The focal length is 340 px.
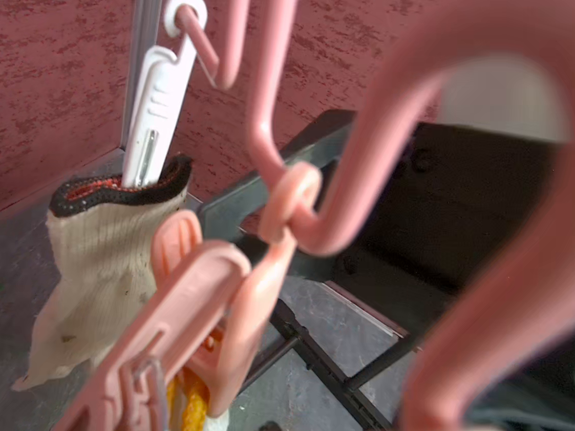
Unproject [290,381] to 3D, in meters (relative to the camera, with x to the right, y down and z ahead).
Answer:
(0.000, 0.222, 0.489)

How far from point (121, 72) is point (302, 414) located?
24.04 inches

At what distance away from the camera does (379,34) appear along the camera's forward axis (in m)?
0.516

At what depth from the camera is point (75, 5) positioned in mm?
445

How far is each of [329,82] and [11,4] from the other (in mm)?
428

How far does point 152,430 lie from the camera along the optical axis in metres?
0.071

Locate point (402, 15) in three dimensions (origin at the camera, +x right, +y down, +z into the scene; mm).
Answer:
(134, -233, 501)

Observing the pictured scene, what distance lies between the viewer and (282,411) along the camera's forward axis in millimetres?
452

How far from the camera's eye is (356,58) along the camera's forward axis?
0.536m

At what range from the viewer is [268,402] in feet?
1.483

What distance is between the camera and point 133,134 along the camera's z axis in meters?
0.125

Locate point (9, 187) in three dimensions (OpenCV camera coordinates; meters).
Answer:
(-0.431, -0.044, 0.460)

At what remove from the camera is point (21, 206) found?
0.474 metres

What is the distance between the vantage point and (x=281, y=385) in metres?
0.478
